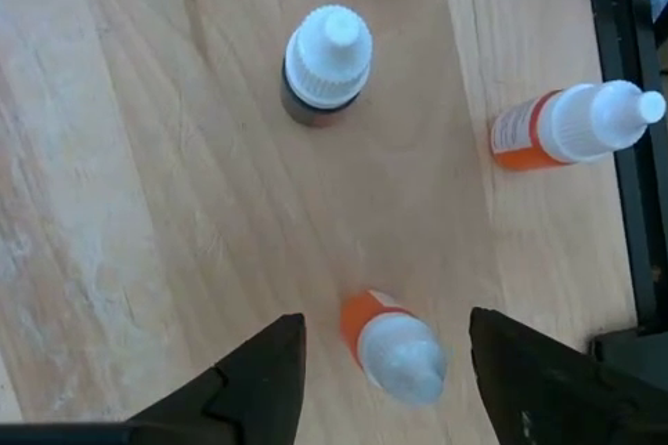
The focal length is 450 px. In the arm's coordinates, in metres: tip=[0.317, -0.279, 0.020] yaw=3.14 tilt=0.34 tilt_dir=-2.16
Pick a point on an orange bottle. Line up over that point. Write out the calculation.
Orange bottle: pixel (392, 350)
Spot straight below the gripper: (385, 321)
Error right in the picture ≈ -0.003 m
Error up in the picture ≈ -0.002 m
Picture right, in the arm's axes = (cos(yaw), sin(yaw)) = (cos(3.14), sin(3.14)) = (-1.000, 0.002)
Picture up, in the arm's axes = (-sin(yaw), cos(yaw)) = (-0.002, -1.000)
Move = error right * picture right + error up * picture up = -0.003 * (-1.000, 0.002) + (-0.002) * (-0.002, -1.000) = (0.003, 0.002) m
New position = tip + move = (0.317, -0.279) + (0.003, 0.002) = (0.320, -0.277) m
Length of the move = sqrt(0.003^2 + 0.002^2) = 0.004 m
Lined up already (within 0.02 m)? 0.004 < 0.02, so yes
